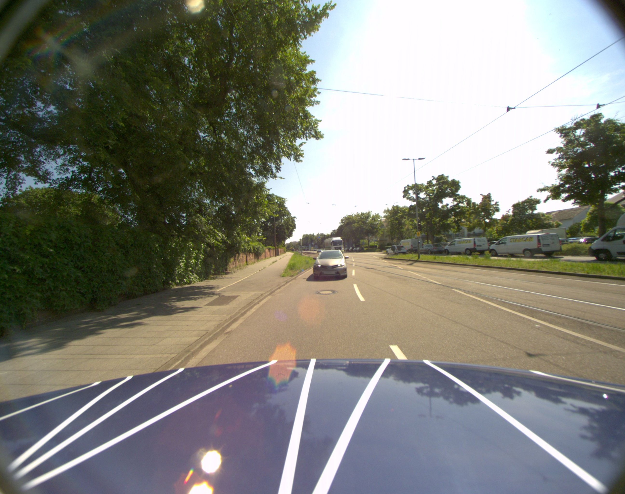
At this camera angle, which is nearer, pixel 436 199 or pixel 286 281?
pixel 286 281

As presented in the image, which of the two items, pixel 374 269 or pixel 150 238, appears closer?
pixel 150 238

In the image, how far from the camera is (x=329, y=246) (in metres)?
50.8

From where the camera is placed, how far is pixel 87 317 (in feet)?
17.9

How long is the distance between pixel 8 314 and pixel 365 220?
212 feet

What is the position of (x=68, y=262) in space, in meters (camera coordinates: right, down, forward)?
(-5.65, 0.30, 5.05)

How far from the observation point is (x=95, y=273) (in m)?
5.73

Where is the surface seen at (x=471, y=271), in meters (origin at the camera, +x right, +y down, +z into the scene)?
(8.68, 1.23, 12.07)

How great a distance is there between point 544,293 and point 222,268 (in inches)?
634

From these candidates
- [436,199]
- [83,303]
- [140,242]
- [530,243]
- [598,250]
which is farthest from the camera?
[436,199]

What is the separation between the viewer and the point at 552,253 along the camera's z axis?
1719cm

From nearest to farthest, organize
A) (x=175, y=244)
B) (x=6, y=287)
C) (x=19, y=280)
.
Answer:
(x=6, y=287)
(x=19, y=280)
(x=175, y=244)

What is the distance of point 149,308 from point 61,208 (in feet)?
43.1

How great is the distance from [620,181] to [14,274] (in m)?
28.1

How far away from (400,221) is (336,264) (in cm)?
3785

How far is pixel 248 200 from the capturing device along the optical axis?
913 cm

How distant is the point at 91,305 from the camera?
5699 mm

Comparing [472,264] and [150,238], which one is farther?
[472,264]

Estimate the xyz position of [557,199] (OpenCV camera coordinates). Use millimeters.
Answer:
(19935, -4062, 17976)

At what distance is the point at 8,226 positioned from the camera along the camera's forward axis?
4018 millimetres

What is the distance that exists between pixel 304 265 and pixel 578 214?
89751 millimetres

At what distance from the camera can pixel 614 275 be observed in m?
7.81

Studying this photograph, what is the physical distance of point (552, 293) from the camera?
6578 millimetres
